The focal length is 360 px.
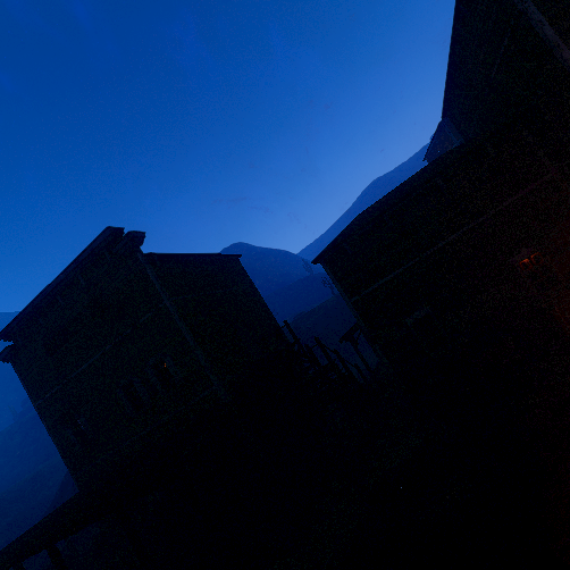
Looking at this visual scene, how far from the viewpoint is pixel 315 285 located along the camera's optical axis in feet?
243

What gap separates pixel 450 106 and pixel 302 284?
55.8m

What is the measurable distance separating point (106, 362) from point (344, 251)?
11.5m

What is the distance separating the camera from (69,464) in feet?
57.9

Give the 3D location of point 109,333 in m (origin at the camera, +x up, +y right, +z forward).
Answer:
(-2.17, -7.72, 16.07)

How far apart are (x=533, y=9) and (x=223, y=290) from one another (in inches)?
600

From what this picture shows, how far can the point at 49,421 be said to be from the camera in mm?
17883

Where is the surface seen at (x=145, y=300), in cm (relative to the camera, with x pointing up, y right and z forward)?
(-68, -580, 1525)

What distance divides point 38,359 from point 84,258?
20.3 ft

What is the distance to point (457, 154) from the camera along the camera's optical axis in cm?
1275

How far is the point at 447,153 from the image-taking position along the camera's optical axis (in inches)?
545

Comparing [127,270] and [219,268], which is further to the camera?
[219,268]

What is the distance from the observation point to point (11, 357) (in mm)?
18334

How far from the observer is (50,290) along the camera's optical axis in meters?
16.7

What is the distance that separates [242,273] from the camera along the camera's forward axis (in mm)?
21930

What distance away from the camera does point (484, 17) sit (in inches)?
439

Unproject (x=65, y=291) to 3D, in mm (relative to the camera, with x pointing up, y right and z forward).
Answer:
(-335, -10036, 16826)

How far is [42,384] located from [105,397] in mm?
3960

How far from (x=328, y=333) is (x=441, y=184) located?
94.0 feet
